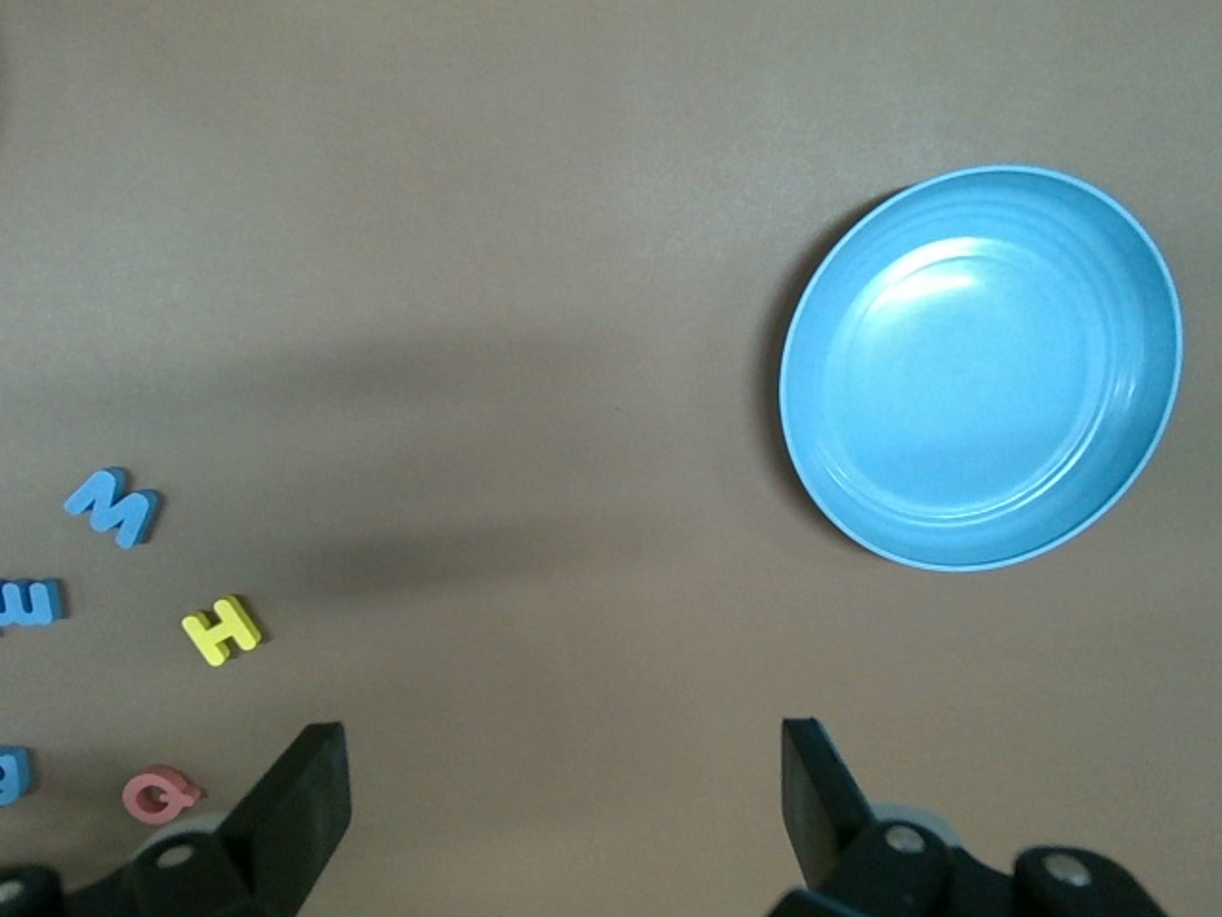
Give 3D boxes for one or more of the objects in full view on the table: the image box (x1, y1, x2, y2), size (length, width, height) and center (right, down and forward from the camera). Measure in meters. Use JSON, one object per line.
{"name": "blue plate", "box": [779, 166, 1182, 571], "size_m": [0.193, 0.190, 0.024], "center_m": [0.181, -0.040, 0.370]}

